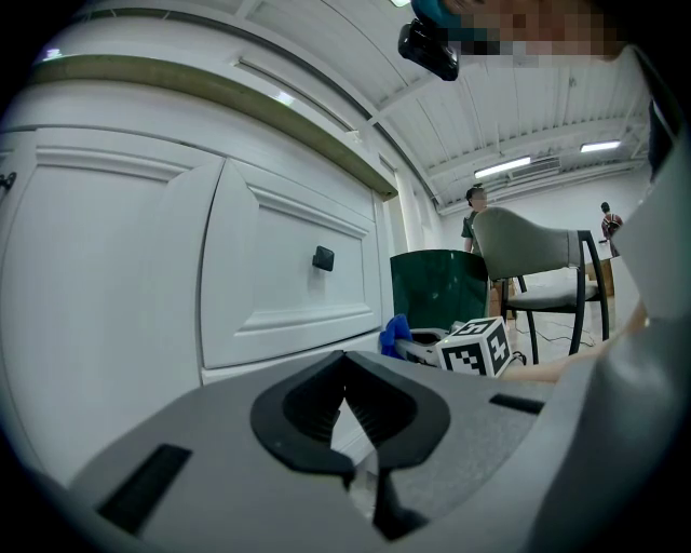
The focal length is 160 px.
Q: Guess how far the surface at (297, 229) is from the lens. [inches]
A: It's 8.3 in away.
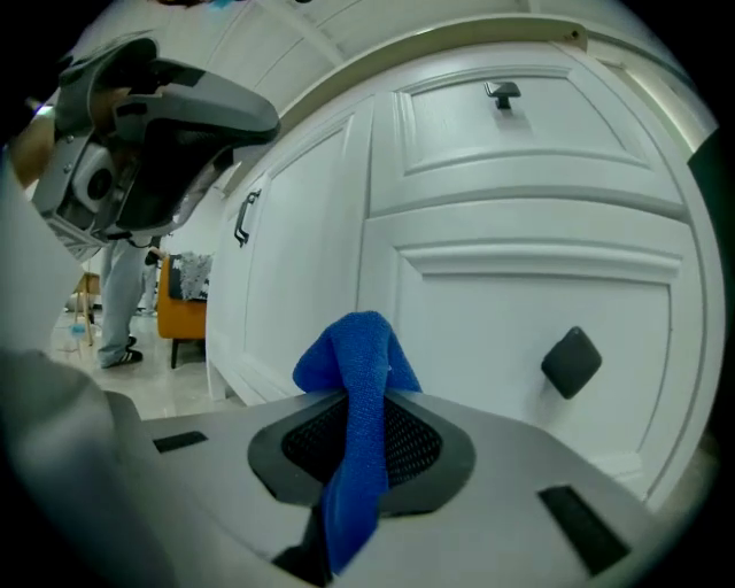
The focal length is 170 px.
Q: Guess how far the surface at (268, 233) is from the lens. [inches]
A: It's 10.0 in away.
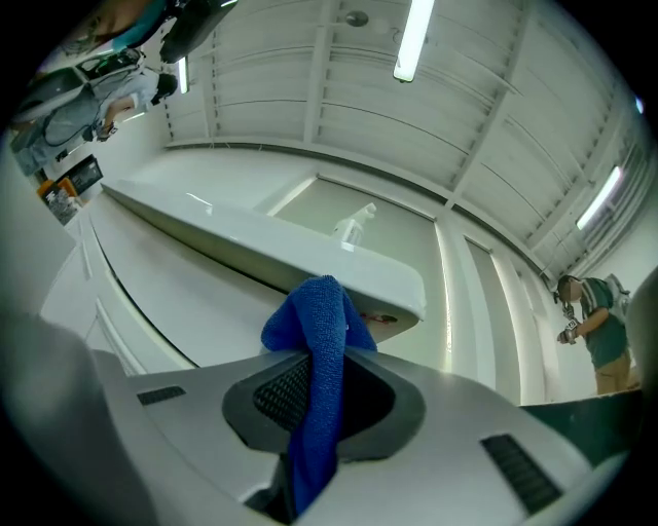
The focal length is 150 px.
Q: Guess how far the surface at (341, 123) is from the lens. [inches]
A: It's 59.9 in away.
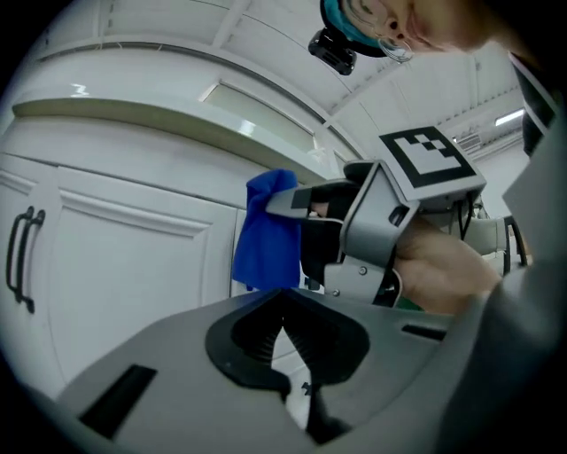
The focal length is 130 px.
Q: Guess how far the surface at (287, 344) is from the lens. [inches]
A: It's 6.6 in away.
